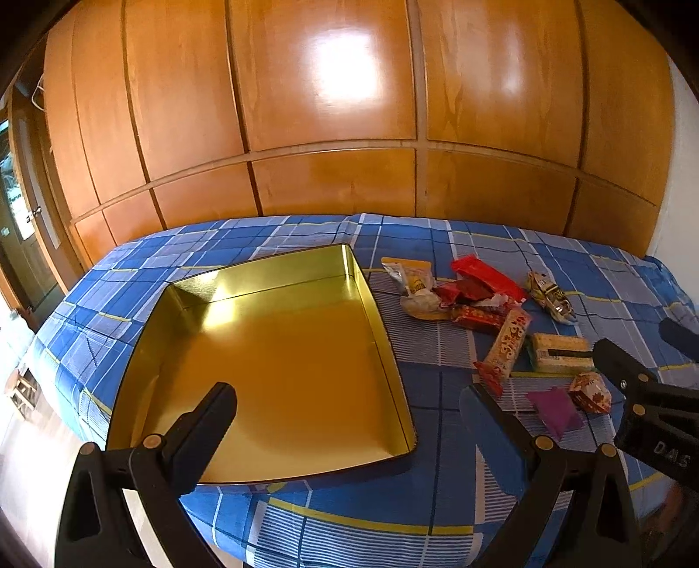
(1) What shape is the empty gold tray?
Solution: It is roughly rectangular, with low raised sides.
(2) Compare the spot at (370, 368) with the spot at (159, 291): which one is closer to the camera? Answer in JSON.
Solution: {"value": "spot at (370, 368)"}
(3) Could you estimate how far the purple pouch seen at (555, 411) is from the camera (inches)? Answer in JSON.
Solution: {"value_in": 6.6}
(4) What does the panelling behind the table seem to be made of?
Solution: Polished wood
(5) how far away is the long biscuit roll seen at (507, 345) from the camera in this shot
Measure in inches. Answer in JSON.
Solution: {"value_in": 9.2}
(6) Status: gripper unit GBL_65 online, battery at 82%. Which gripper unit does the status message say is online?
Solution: The gripper unit that is online is GBL_65.
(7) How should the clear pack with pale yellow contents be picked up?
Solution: Gently, without squeezing hard
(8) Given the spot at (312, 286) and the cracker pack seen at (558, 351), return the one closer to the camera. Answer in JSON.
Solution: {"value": "cracker pack seen at (558, 351)"}
